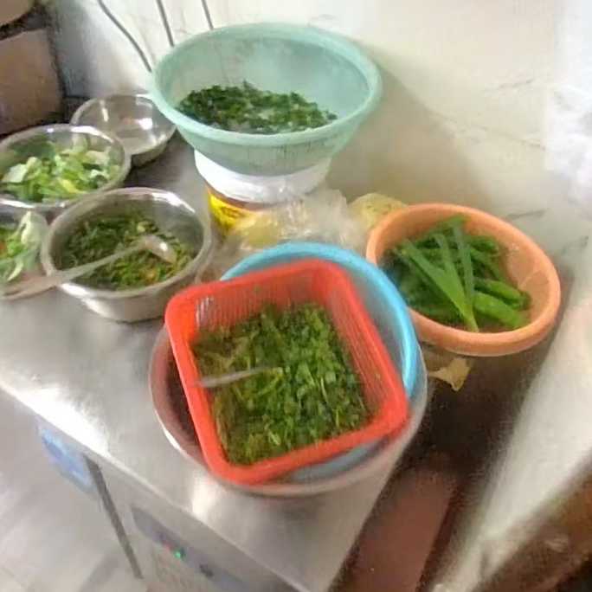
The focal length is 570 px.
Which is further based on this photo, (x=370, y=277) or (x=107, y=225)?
(x=107, y=225)

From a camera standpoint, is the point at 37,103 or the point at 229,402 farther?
the point at 37,103

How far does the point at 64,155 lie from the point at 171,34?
303mm

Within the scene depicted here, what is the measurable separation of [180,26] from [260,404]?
790 millimetres

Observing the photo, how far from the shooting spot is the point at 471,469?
3.367ft

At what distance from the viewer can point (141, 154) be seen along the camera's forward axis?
120.4 centimetres

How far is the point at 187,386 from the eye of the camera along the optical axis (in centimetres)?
57.4

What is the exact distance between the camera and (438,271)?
802 mm

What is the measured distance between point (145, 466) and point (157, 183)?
2.239 feet

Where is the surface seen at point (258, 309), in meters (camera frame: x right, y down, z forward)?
(-0.045, 0.016, 0.685)

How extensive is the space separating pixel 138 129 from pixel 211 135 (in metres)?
0.52

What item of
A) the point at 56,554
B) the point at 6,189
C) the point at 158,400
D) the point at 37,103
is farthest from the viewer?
the point at 56,554

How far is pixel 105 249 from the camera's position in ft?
3.03

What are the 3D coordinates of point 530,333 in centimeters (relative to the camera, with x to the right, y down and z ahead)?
(28.7, 4.6, 70.0)

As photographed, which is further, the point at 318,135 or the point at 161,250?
the point at 161,250

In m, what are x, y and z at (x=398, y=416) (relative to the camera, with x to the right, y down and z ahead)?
(0.107, 0.126, 0.600)

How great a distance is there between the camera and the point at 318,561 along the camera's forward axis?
654mm

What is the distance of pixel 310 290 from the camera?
2.319ft

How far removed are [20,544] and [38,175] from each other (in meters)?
1.00

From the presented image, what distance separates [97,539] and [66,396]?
88.6cm

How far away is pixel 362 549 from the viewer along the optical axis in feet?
3.47

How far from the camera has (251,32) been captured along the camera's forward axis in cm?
93.8

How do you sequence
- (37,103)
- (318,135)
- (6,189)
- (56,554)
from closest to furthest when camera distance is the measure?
(318,135) → (6,189) → (37,103) → (56,554)
